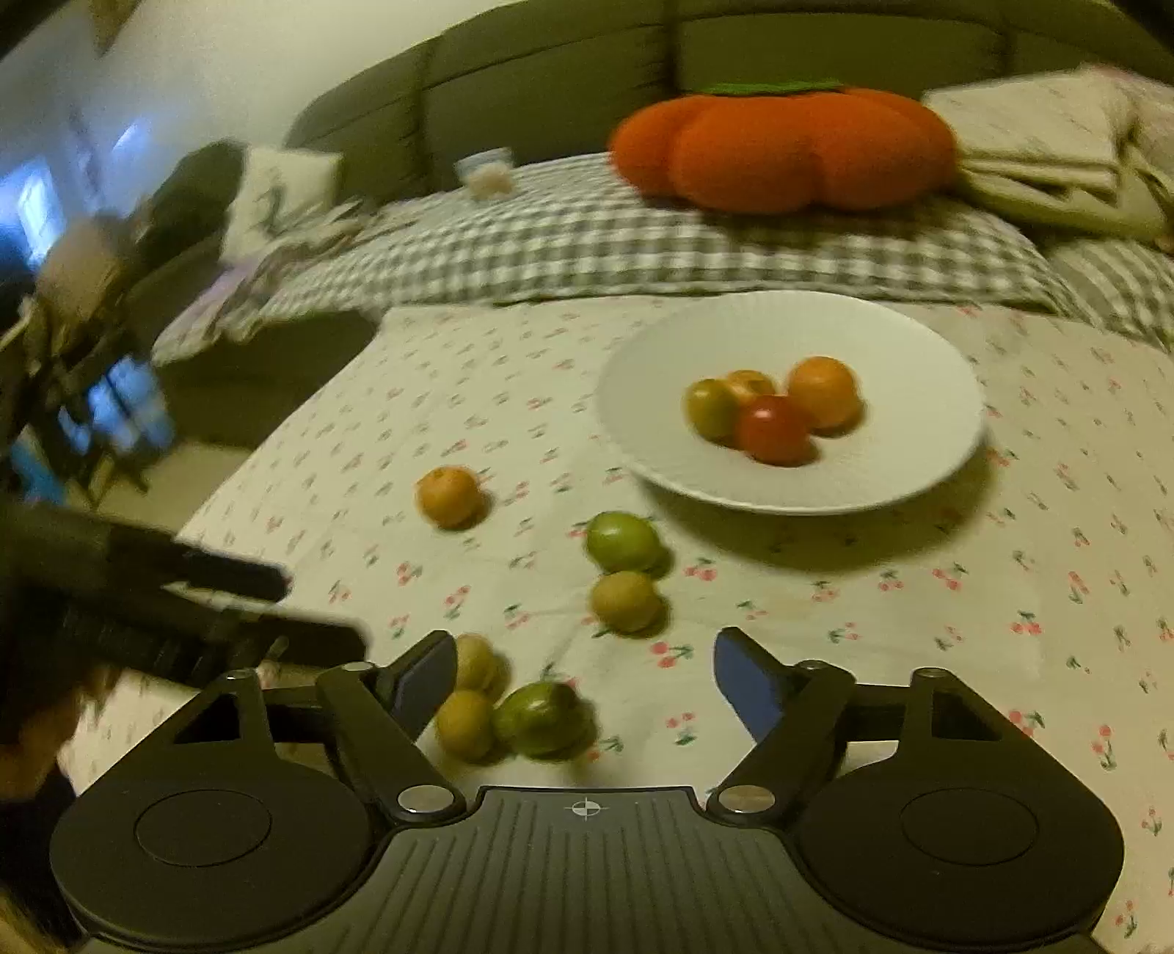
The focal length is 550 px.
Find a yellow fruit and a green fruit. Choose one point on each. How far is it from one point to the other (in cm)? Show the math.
Yellow fruit: at (626, 600), depth ≈ 22.0 cm
Green fruit: at (621, 542), depth ≈ 24.2 cm
Difference in the image plane ≈ 2.2 cm
Depth difference = 24.2 - 22.0 = 2.2 cm
Straight-line distance = √(difference in the image plane² + depth difference²) = √(2.2² + 2.2²) = 3.1 cm
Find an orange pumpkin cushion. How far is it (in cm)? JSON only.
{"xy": [784, 150], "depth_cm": 35.2}
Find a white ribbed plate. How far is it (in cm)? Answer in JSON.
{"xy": [909, 345], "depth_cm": 27.8}
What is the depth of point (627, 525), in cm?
24.5
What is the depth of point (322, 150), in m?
1.065
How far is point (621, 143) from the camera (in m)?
0.447
